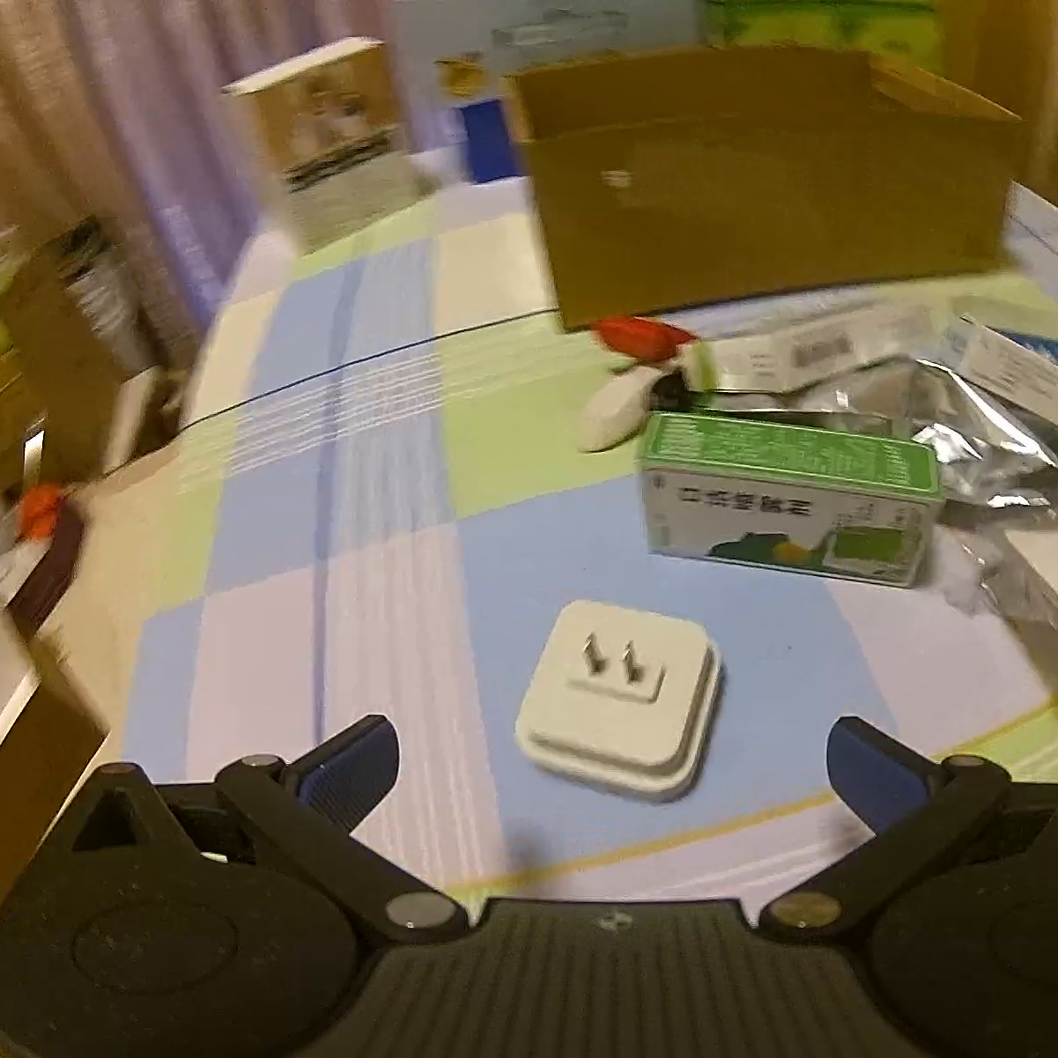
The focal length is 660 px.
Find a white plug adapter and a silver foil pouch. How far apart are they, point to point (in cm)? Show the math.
White plug adapter: pixel (620, 695), depth ≈ 21.6 cm
Silver foil pouch: pixel (963, 432), depth ≈ 26.6 cm
Difference across the image ≈ 18.8 cm
Depth difference = 26.6 - 21.6 = 5.0 cm
Straight-line distance = √(difference across the image² + depth difference²) = √(18.8² + 5.0²) = 19.5 cm
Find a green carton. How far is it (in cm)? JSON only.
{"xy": [787, 499], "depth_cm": 24.0}
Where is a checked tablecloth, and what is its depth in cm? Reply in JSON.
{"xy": [373, 546], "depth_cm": 30.9}
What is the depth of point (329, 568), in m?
0.304
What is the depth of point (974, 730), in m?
0.220
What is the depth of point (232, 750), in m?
0.248
